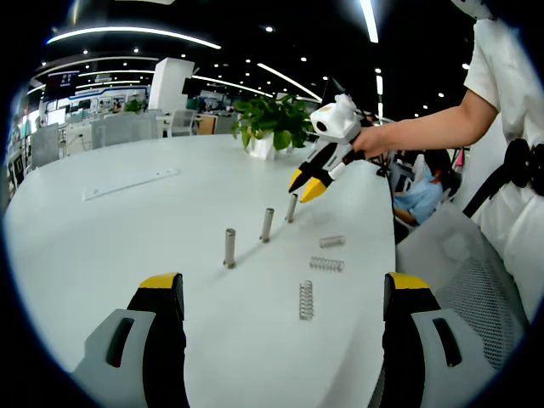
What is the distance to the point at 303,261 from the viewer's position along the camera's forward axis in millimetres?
263

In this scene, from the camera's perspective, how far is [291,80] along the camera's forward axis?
5040 millimetres

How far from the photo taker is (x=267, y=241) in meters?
0.288

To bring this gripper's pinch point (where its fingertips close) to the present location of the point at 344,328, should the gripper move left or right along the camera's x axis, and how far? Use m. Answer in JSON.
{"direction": "right", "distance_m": 0.072}

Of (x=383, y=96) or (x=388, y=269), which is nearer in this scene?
(x=388, y=269)

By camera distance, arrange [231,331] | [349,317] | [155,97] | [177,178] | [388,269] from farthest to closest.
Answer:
1. [155,97]
2. [177,178]
3. [388,269]
4. [349,317]
5. [231,331]

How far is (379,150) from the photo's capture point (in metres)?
0.305

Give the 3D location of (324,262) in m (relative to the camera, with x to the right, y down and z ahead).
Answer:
(0.068, 0.098, 0.265)

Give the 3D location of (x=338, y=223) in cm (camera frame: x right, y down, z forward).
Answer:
(13.1, 5.5, 39.0)

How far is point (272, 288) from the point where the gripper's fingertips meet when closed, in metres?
0.105

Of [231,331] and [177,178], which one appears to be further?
[177,178]

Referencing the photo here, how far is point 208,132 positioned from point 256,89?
8.707 ft

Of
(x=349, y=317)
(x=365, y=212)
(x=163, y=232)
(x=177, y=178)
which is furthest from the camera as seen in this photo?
(x=365, y=212)

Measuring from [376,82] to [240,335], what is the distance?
214.82 inches

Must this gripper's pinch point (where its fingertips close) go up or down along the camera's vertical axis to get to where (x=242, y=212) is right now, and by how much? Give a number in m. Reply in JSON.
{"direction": "up", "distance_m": 0.034}

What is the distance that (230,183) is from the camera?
0.468m

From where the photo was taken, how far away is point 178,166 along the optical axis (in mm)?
505

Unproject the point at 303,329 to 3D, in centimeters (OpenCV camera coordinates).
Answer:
(2.4, 14.2, 15.9)

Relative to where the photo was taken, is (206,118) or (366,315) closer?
(366,315)

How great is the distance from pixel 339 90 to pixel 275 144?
1586mm

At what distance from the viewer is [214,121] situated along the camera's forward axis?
168.78 inches

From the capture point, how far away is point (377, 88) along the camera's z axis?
389.2 centimetres

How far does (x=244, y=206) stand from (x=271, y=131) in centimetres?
42.5

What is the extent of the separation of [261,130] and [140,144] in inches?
24.45

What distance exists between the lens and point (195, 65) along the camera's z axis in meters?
4.374

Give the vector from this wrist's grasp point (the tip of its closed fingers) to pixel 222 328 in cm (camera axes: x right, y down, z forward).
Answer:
(-6.3, 7.2, 2.6)

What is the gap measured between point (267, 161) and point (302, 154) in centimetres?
38.7
